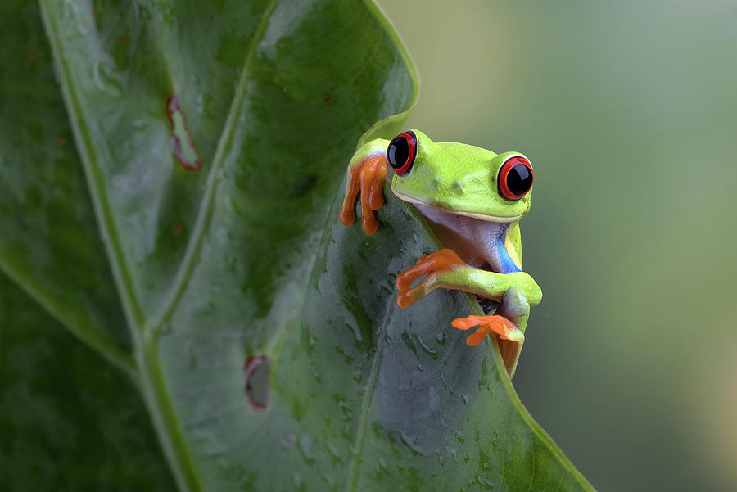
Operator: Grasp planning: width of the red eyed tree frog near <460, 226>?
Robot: That'd be about 2.4 cm.
